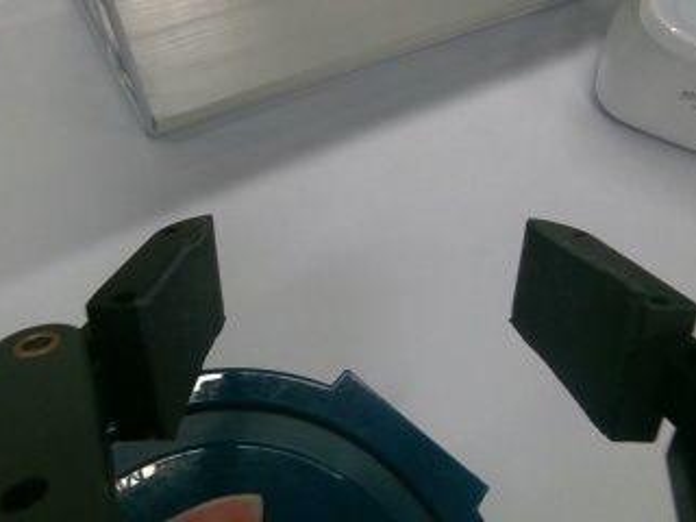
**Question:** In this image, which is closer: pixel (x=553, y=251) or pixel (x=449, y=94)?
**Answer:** pixel (x=553, y=251)

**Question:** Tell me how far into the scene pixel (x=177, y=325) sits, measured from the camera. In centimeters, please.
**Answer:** 8.3

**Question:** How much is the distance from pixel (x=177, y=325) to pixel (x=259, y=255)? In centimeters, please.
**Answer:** 14.5

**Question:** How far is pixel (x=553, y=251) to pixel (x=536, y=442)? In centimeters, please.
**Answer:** 13.8

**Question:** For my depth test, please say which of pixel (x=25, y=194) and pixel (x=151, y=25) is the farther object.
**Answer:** pixel (x=151, y=25)

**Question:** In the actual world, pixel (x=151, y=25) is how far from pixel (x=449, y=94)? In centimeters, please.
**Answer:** 18.3

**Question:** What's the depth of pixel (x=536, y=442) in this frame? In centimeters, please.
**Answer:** 20.2

